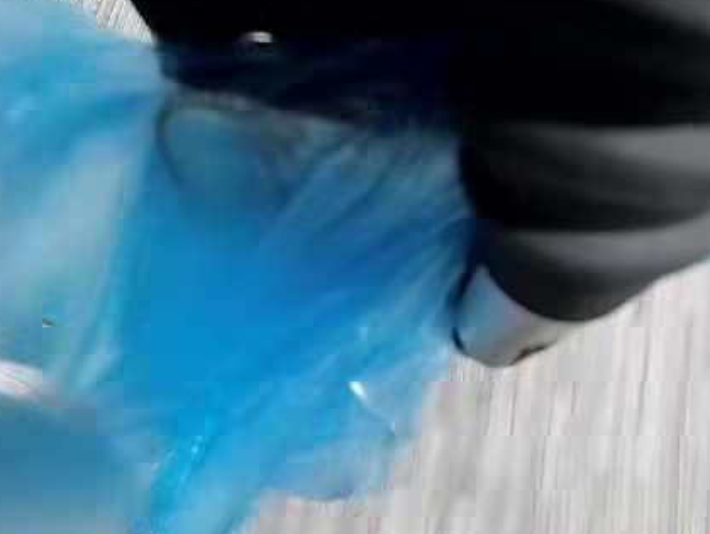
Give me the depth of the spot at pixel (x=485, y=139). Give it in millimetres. 74 millimetres
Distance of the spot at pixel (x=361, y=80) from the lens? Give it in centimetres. 7.8 centimetres
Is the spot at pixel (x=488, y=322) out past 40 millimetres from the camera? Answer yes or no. yes
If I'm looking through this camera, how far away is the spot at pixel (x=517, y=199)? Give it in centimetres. 7.5 centimetres
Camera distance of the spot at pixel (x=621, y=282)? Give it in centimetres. 7.4 centimetres
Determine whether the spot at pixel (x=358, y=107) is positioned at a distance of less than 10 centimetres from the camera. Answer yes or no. yes
